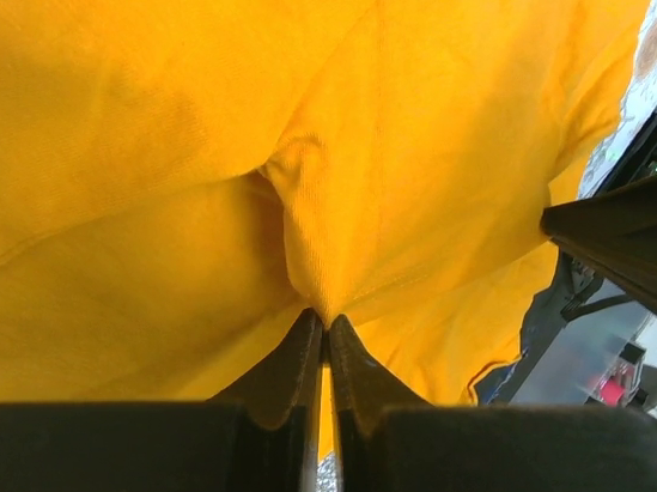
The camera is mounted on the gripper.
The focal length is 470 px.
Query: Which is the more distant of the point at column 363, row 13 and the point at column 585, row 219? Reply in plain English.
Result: Between the point at column 363, row 13 and the point at column 585, row 219, the greater distance from the camera belongs to the point at column 585, row 219.
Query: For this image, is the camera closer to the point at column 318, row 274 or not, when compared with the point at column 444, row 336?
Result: yes
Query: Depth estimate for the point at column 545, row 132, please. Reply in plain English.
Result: The z-distance from the camera to the point at column 545, row 132 is 21.7 cm.
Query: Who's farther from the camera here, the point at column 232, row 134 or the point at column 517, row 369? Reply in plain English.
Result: Measured from the camera, the farther of the point at column 232, row 134 and the point at column 517, row 369 is the point at column 517, row 369.
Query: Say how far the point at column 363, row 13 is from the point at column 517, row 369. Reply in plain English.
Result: Taking depth into account, the point at column 363, row 13 and the point at column 517, row 369 are 33.8 cm apart.
